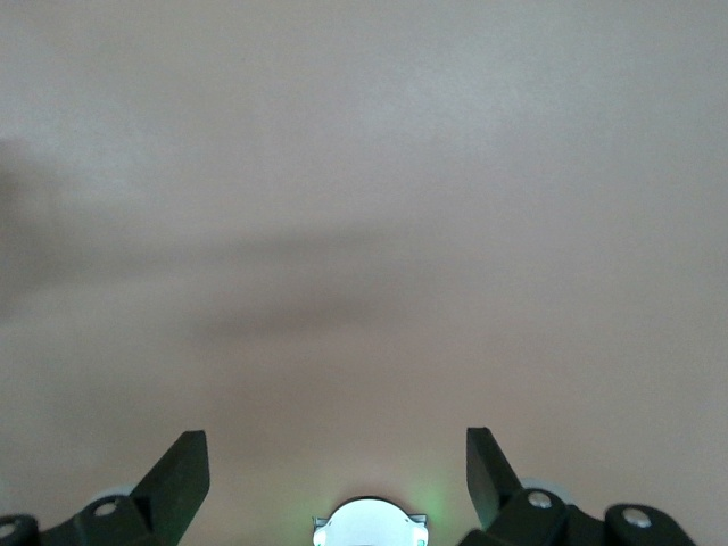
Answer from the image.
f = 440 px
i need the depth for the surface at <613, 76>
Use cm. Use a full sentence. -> The camera is separated from the surface at <613, 76> by 53.4 cm.
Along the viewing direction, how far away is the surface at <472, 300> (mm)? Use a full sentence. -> The distance between the lens and the surface at <472, 300> is 617 mm.
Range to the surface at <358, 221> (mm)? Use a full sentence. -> The surface at <358, 221> appears at a camera distance of 596 mm.
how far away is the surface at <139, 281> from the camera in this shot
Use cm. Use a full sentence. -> The distance between the lens and the surface at <139, 281> is 63.1 cm.
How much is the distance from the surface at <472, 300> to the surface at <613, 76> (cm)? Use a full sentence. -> The distance of the surface at <472, 300> from the surface at <613, 76> is about 33.0 cm.
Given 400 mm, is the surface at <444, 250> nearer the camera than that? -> No
